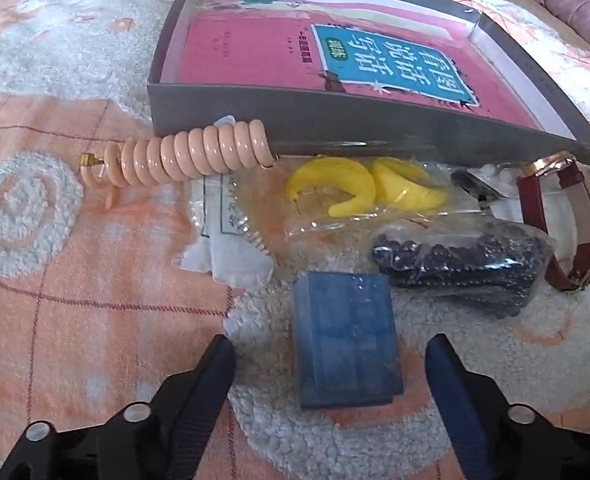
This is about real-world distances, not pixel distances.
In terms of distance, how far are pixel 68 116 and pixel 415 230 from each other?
0.614ft

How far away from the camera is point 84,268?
0.404ft

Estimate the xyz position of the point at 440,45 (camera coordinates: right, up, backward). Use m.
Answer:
(0.135, 0.190, -0.293)

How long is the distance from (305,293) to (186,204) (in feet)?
0.226

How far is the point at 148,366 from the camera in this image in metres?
0.110

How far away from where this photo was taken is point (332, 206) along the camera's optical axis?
0.464 ft

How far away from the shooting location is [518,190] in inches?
6.25

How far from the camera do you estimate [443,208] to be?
0.146 m

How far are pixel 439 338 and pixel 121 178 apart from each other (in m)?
0.124

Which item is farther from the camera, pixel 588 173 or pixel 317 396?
pixel 588 173

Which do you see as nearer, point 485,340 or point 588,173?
point 485,340

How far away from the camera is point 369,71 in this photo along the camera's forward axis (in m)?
0.227

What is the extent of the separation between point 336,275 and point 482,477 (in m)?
0.074

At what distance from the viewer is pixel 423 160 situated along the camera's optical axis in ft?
0.616

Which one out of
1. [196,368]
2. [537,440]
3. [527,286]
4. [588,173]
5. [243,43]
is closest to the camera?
[537,440]

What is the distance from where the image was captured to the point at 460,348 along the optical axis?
0.432ft

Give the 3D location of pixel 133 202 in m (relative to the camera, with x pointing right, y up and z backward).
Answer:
(-0.069, 0.016, -0.143)

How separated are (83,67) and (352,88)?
0.599 ft

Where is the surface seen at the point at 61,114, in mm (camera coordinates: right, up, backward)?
(-132, 71, -164)

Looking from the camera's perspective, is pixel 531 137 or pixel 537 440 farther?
pixel 531 137

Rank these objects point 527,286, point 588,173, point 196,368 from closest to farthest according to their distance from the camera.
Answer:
point 196,368, point 527,286, point 588,173

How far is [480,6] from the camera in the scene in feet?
1.215

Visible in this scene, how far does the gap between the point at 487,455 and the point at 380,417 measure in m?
0.061
